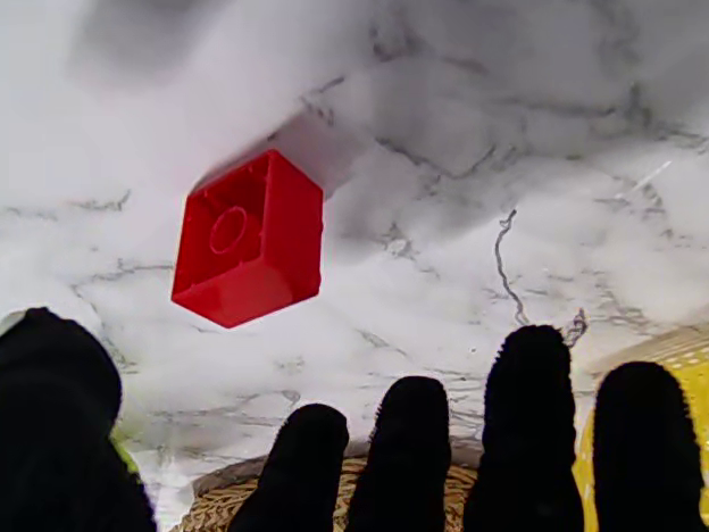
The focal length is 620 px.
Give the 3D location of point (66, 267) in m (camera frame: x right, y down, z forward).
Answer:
(-0.090, 0.001, 0.197)

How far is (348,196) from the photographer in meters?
0.166

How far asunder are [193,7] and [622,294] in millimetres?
158

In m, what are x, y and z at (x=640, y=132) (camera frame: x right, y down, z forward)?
(0.066, -0.030, 0.146)

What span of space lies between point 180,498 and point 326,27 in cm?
44.9

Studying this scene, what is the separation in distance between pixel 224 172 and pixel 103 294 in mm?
80

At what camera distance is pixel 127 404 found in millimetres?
302

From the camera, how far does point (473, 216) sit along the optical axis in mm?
173

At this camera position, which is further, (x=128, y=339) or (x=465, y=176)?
(x=128, y=339)

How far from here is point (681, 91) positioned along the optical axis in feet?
0.446

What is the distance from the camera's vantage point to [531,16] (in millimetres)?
122

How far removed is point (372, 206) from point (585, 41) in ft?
0.216

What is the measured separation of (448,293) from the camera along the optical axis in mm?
208

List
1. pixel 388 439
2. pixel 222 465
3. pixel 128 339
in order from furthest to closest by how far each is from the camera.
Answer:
pixel 222 465, pixel 128 339, pixel 388 439

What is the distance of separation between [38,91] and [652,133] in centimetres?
13.7

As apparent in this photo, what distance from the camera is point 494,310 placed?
0.217 m

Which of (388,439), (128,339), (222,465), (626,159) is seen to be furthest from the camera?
(222,465)

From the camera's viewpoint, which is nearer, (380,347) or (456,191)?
(456,191)

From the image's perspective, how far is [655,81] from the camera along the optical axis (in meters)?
0.134

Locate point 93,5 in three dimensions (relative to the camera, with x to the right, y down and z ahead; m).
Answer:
(-0.048, -0.048, 0.121)

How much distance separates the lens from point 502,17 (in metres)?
0.122

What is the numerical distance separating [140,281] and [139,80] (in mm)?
84

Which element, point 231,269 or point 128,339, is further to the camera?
point 128,339
